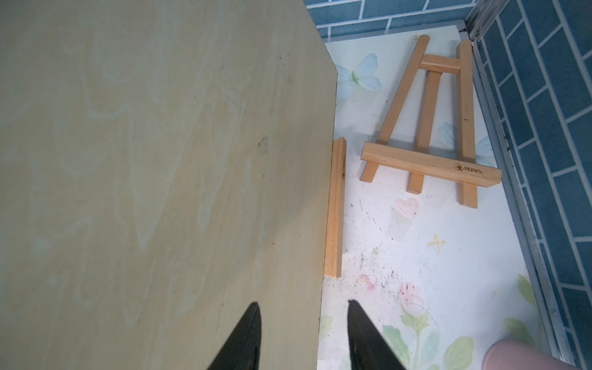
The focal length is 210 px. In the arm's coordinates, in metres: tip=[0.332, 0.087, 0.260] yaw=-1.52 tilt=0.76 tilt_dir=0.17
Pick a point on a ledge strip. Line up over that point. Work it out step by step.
Ledge strip: at (334, 208)
Where the gripper would land: (315, 276)
Gap right in the image ~ 0.027 m
Gap up in the image ~ 0.087 m
Image right, in the arm's axes = (cos(yaw), sin(yaw)) = (cos(-1.52), sin(-1.52)) = (0.051, -0.999)
Image up, in the arm's axes = (-sin(yaw), cos(yaw)) = (0.999, 0.051)
Move = gap right * image right + gap up * image up = 0.027 * (0.051, -0.999) + 0.087 * (0.999, 0.051) = (0.088, -0.023) m
New position = tip + move = (0.332, 0.087) + (0.088, -0.023) = (0.420, 0.064) m
Length of the move = sqrt(0.088**2 + (-0.023)**2) = 0.091 m
Lined up to begin with (within 0.02 m)? 0.091 >= 0.02, so no
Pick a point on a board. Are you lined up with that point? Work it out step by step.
Board: at (160, 160)
Where the gripper would land: (315, 276)
Gap right in the image ~ -0.074 m
Gap up in the image ~ 0.068 m
Image right, in the arm's axes = (cos(yaw), sin(yaw)) = (cos(-1.52), sin(-1.52)) = (0.051, -0.999)
Image up, in the arm's axes = (-sin(yaw), cos(yaw)) = (0.999, 0.051)
Move = gap right * image right + gap up * image up = -0.074 * (0.051, -0.999) + 0.068 * (0.999, 0.051) = (0.064, 0.077) m
New position = tip + move = (0.332, 0.087) + (0.064, 0.077) = (0.396, 0.164) m
Length of the move = sqrt(0.064**2 + 0.077**2) = 0.100 m
Lined up (within 0.02 m)? 0.100 >= 0.02, so no
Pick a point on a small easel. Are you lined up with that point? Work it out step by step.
Small easel: at (429, 128)
Where the gripper would land: (315, 276)
Gap right in the image ~ 0.199 m
Gap up in the image ~ 0.224 m
Image right, in the arm's axes = (cos(yaw), sin(yaw)) = (cos(-1.52), sin(-1.52)) = (0.051, -0.999)
Image up, in the arm's axes = (-sin(yaw), cos(yaw)) = (0.999, 0.051)
Move = gap right * image right + gap up * image up = 0.199 * (0.051, -0.999) + 0.224 * (0.999, 0.051) = (0.234, -0.187) m
New position = tip + move = (0.332, 0.087) + (0.234, -0.187) = (0.566, -0.100) m
Length of the move = sqrt(0.234**2 + (-0.187)**2) = 0.300 m
Lined up (within 0.02 m)? 0.300 >= 0.02, so no
